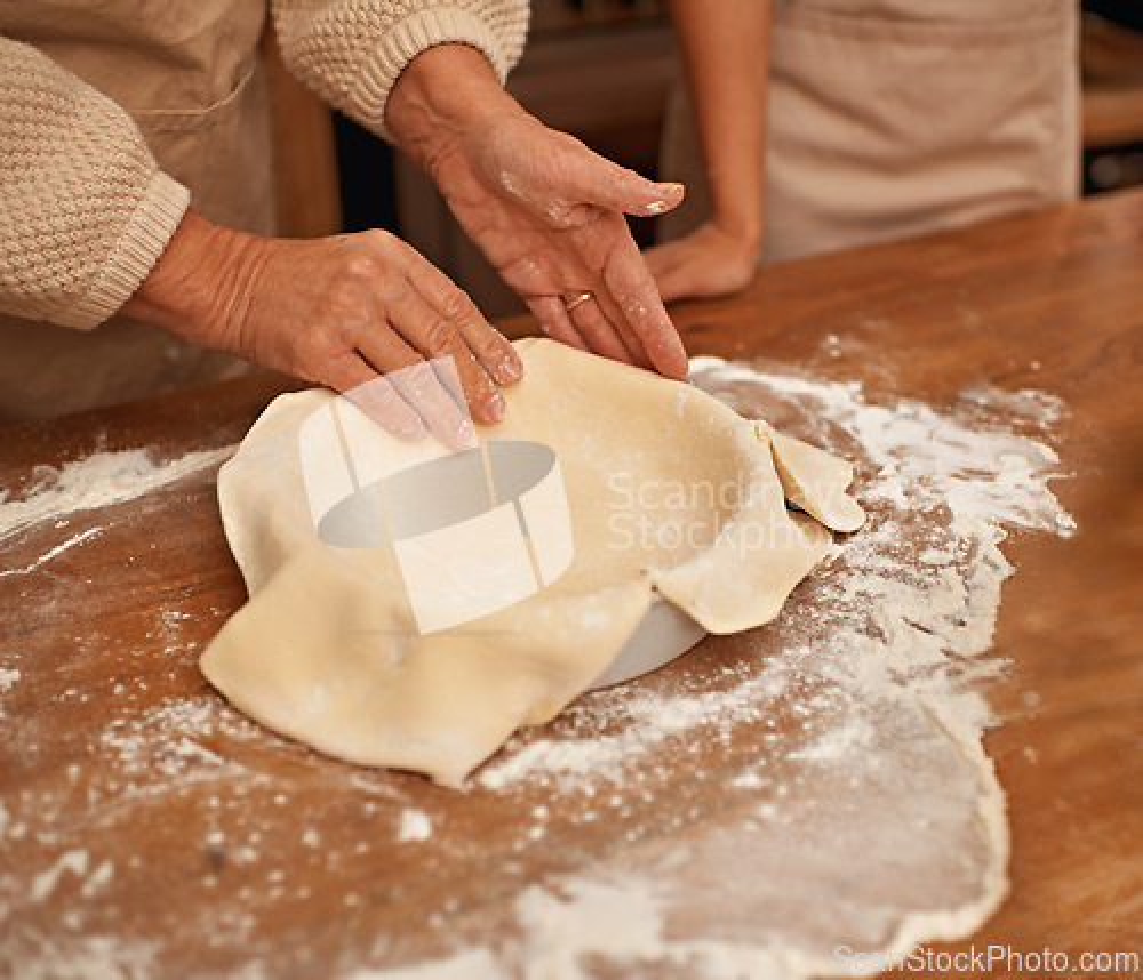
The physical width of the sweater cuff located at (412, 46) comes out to 0.090 meters.
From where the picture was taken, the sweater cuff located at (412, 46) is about 0.978 meters away.
